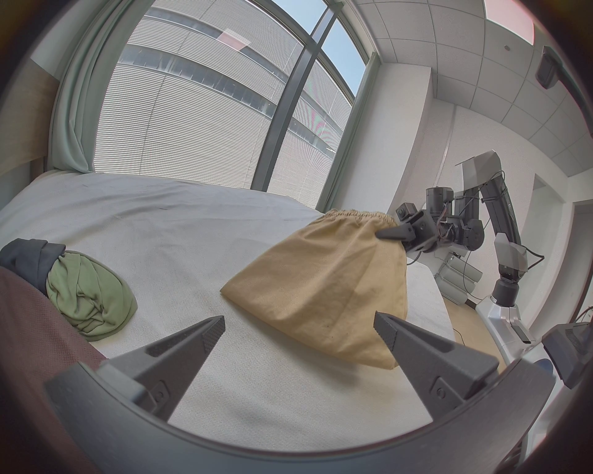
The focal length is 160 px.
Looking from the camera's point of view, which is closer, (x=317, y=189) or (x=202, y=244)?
(x=202, y=244)

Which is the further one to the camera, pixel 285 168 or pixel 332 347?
pixel 285 168

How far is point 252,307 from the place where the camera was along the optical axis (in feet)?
0.654

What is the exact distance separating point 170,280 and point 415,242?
0.399 meters

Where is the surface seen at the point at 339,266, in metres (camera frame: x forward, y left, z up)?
(0.197, -0.055, -0.036)

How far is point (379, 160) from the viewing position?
68.88 inches

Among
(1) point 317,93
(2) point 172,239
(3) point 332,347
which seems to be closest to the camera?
(3) point 332,347

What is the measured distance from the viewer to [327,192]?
2018mm

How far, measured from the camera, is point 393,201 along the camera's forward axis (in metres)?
1.821

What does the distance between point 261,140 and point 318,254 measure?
1419 millimetres

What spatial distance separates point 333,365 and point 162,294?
0.252m

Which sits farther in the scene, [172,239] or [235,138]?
[235,138]

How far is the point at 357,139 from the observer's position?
72.38 inches

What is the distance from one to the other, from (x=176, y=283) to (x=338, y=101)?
2321mm

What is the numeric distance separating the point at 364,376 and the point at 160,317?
10.91 inches

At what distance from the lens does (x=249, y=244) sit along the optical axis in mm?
403

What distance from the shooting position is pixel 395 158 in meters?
1.647

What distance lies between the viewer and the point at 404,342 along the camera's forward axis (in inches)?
2.37

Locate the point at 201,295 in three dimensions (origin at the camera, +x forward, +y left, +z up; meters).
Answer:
(0.205, 0.139, -0.085)

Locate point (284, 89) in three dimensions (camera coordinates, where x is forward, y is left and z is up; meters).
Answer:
(1.146, 0.110, 1.359)

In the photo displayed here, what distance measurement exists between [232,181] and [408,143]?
2.046 m

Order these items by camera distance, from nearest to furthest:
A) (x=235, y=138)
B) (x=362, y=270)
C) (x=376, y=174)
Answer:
1. (x=362, y=270)
2. (x=235, y=138)
3. (x=376, y=174)

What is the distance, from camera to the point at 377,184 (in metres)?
1.809
